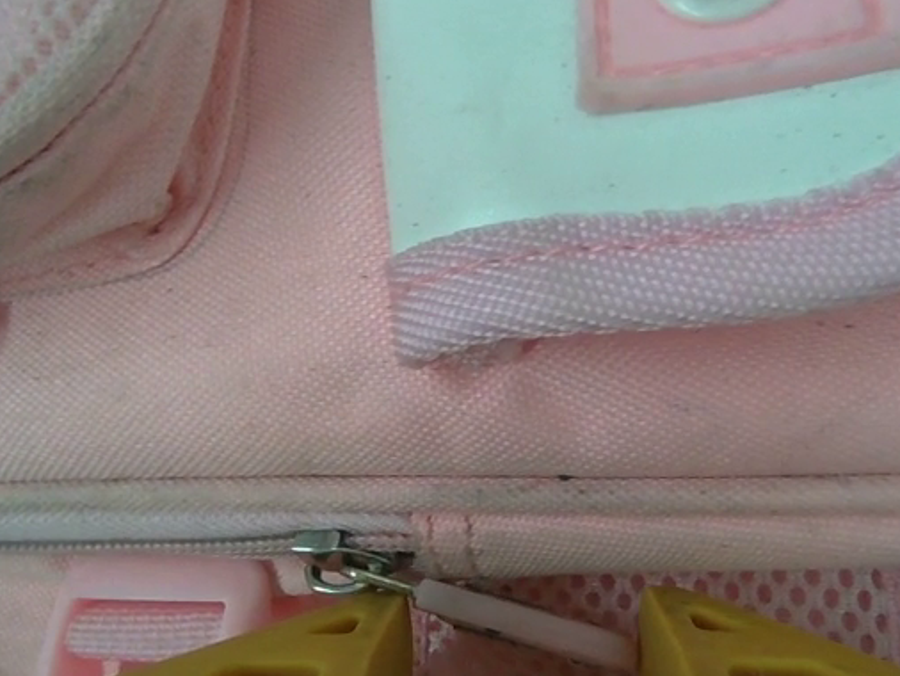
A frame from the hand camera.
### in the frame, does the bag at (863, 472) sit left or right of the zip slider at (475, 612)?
right

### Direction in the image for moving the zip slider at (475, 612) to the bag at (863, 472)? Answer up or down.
up

